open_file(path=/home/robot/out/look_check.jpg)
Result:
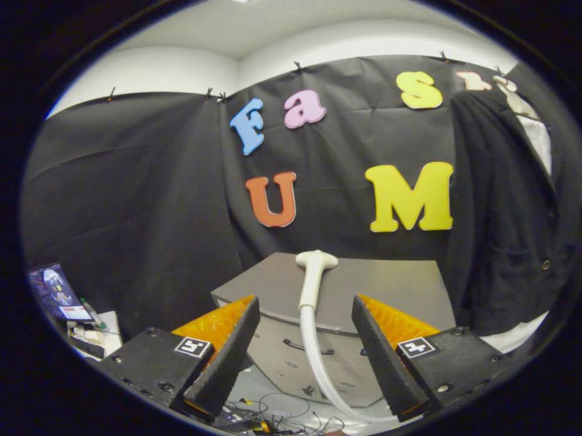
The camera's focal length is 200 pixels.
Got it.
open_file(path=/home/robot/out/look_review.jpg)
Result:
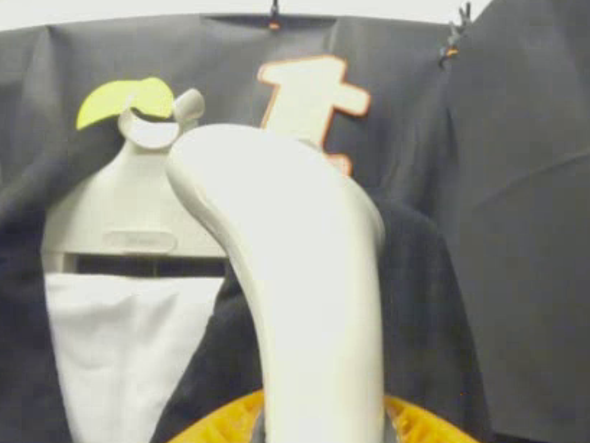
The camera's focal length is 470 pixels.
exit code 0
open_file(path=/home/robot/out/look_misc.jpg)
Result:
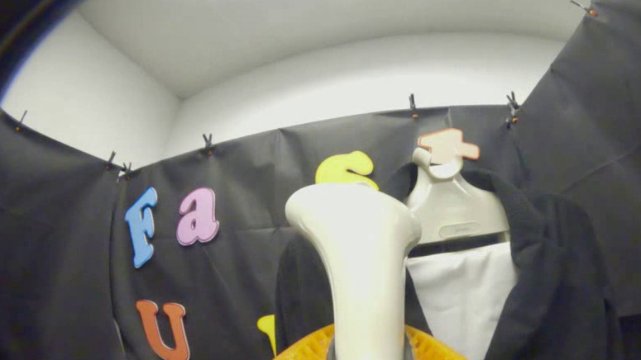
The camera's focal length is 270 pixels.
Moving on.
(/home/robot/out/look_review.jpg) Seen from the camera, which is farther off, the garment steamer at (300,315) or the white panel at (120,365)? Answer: Looking at the garment steamer at (300,315) and the white panel at (120,365), the one further back is the white panel.
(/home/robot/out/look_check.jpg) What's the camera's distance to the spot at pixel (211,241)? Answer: The estimated depth of the spot at pixel (211,241) from the camera is 38.6 in.
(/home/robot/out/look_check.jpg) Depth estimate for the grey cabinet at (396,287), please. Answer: The grey cabinet at (396,287) lies at roughly 14.0 in from the camera.
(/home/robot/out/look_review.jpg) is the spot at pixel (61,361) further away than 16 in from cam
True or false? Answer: False.
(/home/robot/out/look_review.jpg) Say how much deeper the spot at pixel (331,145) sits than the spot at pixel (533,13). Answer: The offset in depth of the spot at pixel (331,145) relative to the spot at pixel (533,13) is 9.1 in.
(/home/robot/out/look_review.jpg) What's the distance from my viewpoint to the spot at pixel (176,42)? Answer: The spot at pixel (176,42) lies at roughly 31.3 in from the camera.
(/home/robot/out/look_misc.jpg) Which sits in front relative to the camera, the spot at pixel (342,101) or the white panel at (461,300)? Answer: Between the spot at pixel (342,101) and the white panel at (461,300), the lens is nearest to the white panel at (461,300).
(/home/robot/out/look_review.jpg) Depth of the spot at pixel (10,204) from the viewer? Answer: Along the camera's viewing axis, the spot at pixel (10,204) is 9.9 in out.
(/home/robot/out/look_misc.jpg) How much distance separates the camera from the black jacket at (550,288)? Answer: Along the camera's viewing axis, the black jacket at (550,288) is 6.5 in out.
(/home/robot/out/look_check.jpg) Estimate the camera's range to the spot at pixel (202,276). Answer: The estimated depth of the spot at pixel (202,276) from the camera is 36.6 in.
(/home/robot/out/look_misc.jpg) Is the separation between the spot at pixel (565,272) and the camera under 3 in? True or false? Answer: False.
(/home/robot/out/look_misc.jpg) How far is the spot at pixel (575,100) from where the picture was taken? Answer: The camera is separated from the spot at pixel (575,100) by 15.6 in.
